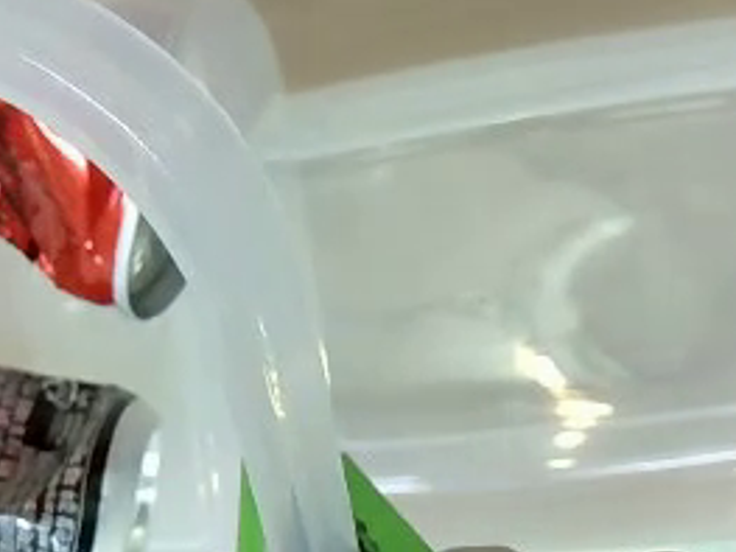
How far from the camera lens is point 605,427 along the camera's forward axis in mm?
370

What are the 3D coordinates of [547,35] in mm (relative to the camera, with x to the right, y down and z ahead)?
(56, -73, 304)

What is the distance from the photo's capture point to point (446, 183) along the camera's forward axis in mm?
330

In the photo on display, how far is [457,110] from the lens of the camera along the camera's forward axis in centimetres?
31.8

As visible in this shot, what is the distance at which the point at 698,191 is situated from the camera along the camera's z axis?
324 mm

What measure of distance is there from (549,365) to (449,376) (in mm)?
36

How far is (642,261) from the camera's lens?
0.337m

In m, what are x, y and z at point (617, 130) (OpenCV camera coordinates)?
(0.080, -0.046, 0.317)

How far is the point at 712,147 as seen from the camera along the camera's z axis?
12.45 inches

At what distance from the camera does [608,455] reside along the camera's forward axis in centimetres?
37.6

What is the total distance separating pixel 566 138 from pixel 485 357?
0.281 feet

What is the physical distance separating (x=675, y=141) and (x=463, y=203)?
0.238 ft

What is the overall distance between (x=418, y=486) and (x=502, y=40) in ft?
0.575

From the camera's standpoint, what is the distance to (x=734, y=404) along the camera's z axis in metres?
0.361

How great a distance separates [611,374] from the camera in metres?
0.359

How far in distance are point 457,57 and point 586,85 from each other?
0.041m

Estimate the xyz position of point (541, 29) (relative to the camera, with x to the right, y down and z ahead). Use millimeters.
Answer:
(54, -75, 304)
